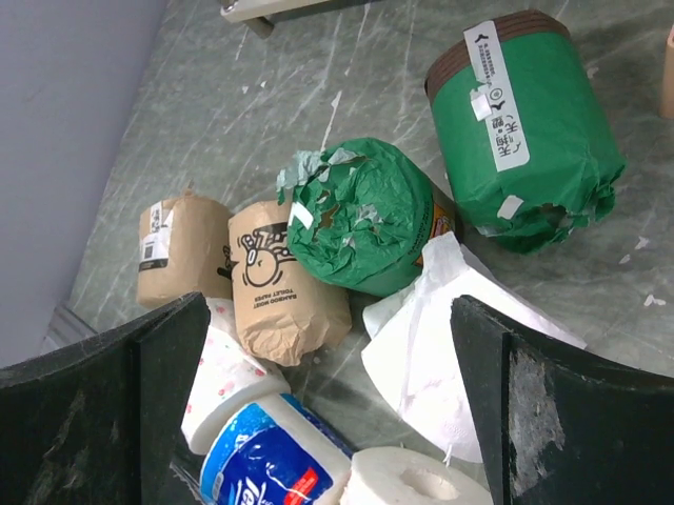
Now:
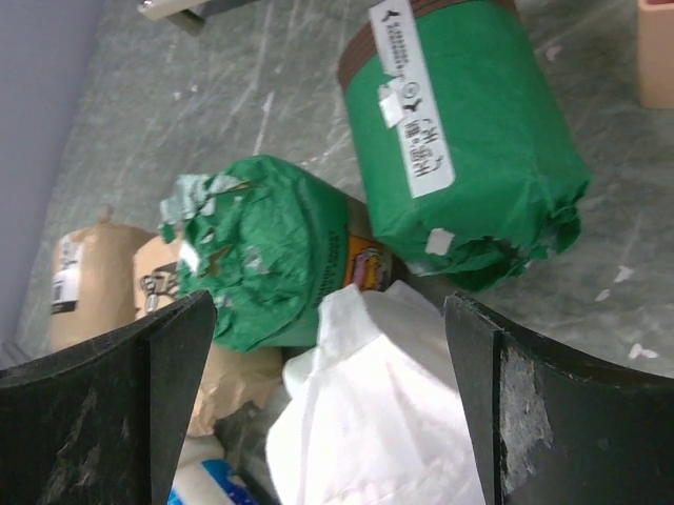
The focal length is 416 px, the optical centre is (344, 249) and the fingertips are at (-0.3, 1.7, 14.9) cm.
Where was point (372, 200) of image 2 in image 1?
[459, 175]
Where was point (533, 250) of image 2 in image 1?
[576, 220]
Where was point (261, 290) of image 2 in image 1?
[380, 234]
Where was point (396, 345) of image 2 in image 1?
[483, 276]
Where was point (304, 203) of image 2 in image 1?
[406, 174]
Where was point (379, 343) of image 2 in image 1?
[469, 274]
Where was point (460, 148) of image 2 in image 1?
[534, 137]
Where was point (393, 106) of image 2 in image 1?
[482, 105]
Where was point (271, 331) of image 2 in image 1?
[380, 268]
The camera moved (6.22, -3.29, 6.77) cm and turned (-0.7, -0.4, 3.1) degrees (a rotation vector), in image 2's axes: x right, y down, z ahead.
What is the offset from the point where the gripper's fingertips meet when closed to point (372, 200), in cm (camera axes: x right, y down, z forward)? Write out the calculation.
In image 1: (459, 175)
Lens distortion: small
With the camera's turn undone = (459, 175) rotated by (0.7, 0.4, -3.1) degrees = (458, 163)
Shift in x = 458 - 372 = 86 px
Pixels from centre = 458 - 344 = 114 px
Depth = (focal length · move right - pixels from centre · move ahead) / shift = (416 · 6.22 - 114 · 6.77) / 86 = (2587.52 - 771.78) / 86 = 1815.74 / 86 = 21.1 cm
Right of the camera = (x - centre x) · depth / focal length = (372 - 344) · 21.1 / 416 = 1.4 cm
Down from the camera = (y - centre y) · depth / focal length = (200 - 249) · 21.1 / 416 = -2.5 cm
From the fingertips = (right, down, depth) - fingertips = (1.4, -2.5, 21.1) - (-0.3, 1.7, 14.9) = (1.7, -4.2, 6.2) cm
Is that point where the fingertips would close? no
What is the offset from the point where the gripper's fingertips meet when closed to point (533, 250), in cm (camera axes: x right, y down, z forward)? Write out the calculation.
In image 1: (576, 220)
Lens distortion: small
With the camera's turn undone = (576, 220) rotated by (0.7, 0.4, -3.1) degrees = (578, 202)
Shift in y = 202 - 250 = -48 px
Pixels from centre = 202 - 249 = -47 px
Depth = (focal length · move down - pixels from centre · move ahead) / shift = (416 · (-3.29) - (-47) · 6.77) / (-48) = (-1368.64 - (-318.19)) / (-48) = -1050.45 / (-48) = 21.9 cm
Right of the camera = (x - centre x) · depth / focal length = (533 - 344) · 21.9 / 416 = 9.9 cm
Down from the camera = (y - centre y) · depth / focal length = (250 - 249) · 21.9 / 416 = 0.1 cm
From the fingertips = (right, down, depth) - fingertips = (9.9, 0.1, 21.9) - (-0.3, 1.7, 14.9) = (10.2, -1.6, 7.0) cm
Is that point where the fingertips would close? no
